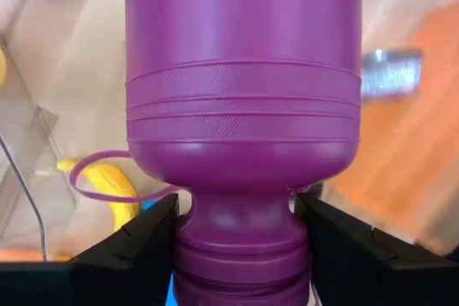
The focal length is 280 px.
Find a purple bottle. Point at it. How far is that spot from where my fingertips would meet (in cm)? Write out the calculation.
Where the fingertips would meet: pixel (240, 203), depth ≈ 11.0 cm
Purple bottle: pixel (243, 85), depth ≈ 7.0 cm
Ahead = object depth − fingertip depth = 7.0 − 11.0 = -4.0 cm
Right of the fingertips ≈ -0.3 cm
Down from the fingertips ≈ -3.7 cm
Distance = √(ahead² + right² + down²) = √((-4.0)² + (-0.3)² + (-3.7)²) = 5.5 cm
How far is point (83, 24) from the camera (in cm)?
26.4
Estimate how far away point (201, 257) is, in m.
0.081
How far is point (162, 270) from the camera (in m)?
0.081
